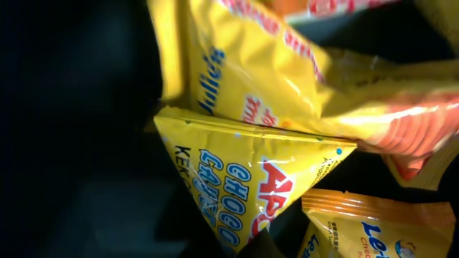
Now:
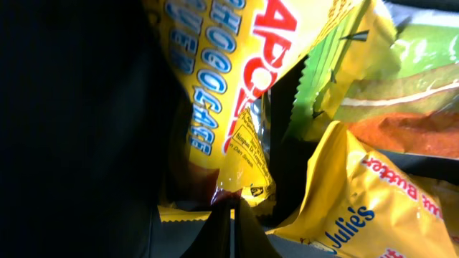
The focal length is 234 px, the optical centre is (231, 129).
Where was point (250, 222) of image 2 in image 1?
on the gripper
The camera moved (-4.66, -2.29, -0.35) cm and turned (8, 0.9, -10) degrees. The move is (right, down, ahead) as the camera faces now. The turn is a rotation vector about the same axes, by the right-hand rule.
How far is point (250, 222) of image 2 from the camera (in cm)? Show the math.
Same point in image 1: it moves with the camera, so can't triangulate
Depth by eye ≈ 7.2 cm
